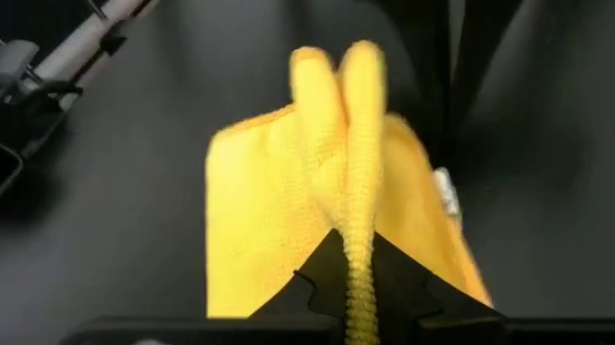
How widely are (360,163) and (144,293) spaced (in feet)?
0.41

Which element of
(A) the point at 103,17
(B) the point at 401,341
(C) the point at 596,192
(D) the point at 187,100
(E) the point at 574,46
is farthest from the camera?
(A) the point at 103,17

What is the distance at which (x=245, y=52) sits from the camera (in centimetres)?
25.1

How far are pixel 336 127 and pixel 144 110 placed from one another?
16.9cm

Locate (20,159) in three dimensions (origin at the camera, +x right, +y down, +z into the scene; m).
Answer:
(-0.188, -0.009, 0.238)

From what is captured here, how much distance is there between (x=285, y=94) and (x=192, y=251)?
104mm

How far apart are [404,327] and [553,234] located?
0.364ft

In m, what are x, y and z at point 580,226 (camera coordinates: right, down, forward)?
(0.107, 0.021, 0.138)

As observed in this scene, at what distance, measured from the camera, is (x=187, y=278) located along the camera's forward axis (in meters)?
0.17

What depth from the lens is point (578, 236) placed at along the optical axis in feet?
0.45

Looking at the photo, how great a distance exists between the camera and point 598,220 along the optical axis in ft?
0.45

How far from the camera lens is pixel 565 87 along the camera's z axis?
17.3cm

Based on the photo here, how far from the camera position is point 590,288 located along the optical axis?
126mm

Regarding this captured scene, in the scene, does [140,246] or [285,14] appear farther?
[285,14]

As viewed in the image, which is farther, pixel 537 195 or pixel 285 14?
pixel 285 14

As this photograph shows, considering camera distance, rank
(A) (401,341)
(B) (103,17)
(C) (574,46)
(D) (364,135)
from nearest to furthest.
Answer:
(A) (401,341) → (D) (364,135) → (C) (574,46) → (B) (103,17)

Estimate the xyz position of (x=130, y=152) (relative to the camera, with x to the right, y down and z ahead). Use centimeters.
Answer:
(-11.0, -1.2, 22.6)

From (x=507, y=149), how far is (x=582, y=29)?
8.9 cm

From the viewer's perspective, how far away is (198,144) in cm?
21.5

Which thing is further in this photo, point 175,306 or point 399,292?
point 175,306

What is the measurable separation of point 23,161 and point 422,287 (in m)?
0.27

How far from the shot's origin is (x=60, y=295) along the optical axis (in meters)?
0.18

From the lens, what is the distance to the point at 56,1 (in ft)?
6.78
